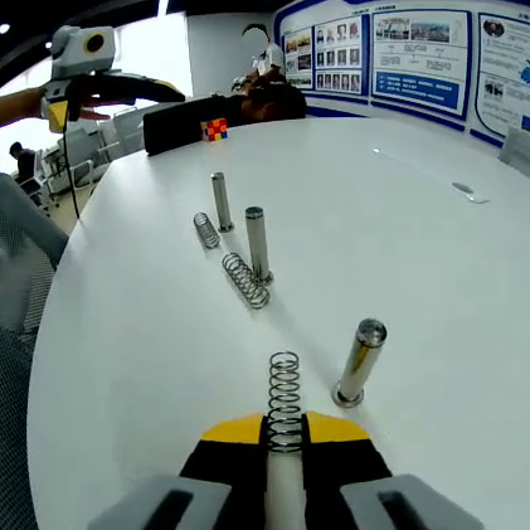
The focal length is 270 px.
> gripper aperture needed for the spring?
~0.016 m
